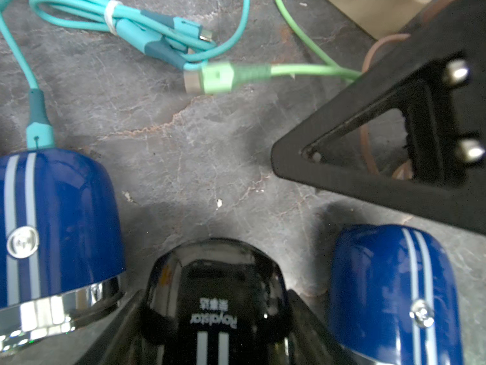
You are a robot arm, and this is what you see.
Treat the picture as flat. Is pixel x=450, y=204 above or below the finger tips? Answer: above
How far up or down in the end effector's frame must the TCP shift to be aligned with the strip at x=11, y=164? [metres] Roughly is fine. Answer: 0.05 m up
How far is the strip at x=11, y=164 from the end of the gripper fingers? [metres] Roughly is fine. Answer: approx. 0.10 m
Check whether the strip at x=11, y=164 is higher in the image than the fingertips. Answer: yes
